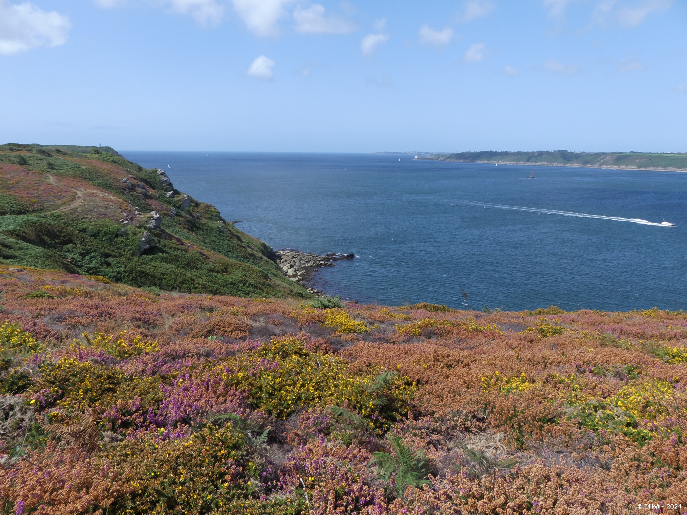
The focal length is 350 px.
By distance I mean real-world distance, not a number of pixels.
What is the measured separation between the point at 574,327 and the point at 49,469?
730 inches

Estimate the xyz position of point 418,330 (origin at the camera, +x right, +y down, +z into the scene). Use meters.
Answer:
(2.88, 2.79, 13.60)

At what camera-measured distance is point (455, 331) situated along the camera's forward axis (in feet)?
45.8

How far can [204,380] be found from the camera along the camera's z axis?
7102mm

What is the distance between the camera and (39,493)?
153 inches

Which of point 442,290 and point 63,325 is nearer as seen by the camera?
point 63,325

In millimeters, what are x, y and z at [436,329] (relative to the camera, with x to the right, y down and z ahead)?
(3644, 2846, 13953)

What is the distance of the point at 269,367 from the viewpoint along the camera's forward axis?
804 centimetres

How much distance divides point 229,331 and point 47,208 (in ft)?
121

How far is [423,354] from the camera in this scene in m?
9.88

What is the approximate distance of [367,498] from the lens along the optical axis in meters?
4.70

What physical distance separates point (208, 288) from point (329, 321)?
21839mm

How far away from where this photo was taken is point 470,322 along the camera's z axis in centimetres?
1614

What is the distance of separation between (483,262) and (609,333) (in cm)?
5145

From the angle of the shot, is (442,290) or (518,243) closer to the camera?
(442,290)

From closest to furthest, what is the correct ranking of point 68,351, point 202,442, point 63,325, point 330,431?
point 202,442, point 330,431, point 68,351, point 63,325

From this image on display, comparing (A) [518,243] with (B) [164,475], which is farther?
(A) [518,243]

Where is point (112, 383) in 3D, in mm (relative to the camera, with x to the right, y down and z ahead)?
(-4387, 2401, 6742)

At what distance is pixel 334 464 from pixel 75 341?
23.7 feet

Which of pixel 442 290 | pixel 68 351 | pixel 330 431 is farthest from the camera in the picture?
pixel 442 290

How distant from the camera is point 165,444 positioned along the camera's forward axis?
5.08 meters

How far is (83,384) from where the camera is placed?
6379mm

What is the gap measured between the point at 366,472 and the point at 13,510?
411 cm
